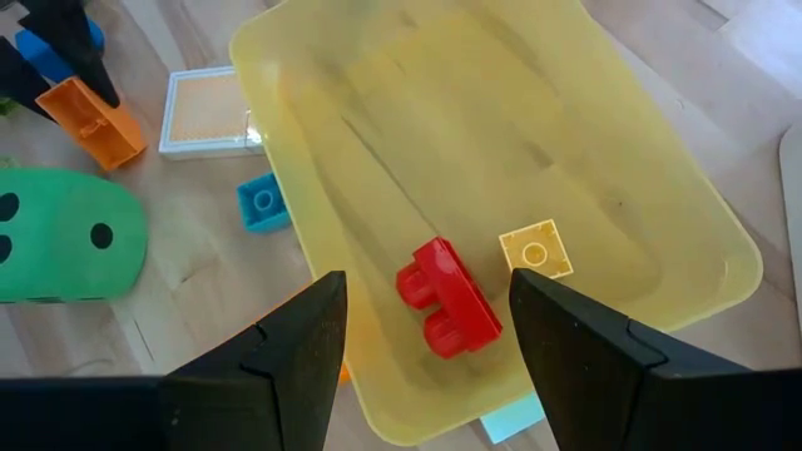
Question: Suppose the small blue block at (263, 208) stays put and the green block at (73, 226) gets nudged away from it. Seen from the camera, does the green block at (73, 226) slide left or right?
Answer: Left.

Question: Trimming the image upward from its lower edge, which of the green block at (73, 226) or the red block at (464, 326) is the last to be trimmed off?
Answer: The green block.

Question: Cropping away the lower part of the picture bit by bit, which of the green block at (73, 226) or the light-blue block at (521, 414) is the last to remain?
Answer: The green block.

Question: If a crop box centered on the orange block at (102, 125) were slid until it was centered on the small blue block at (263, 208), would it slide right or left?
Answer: Right.

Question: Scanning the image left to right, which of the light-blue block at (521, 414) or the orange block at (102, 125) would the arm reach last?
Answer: The light-blue block.

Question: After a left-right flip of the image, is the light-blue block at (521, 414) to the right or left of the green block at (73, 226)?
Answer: Left.

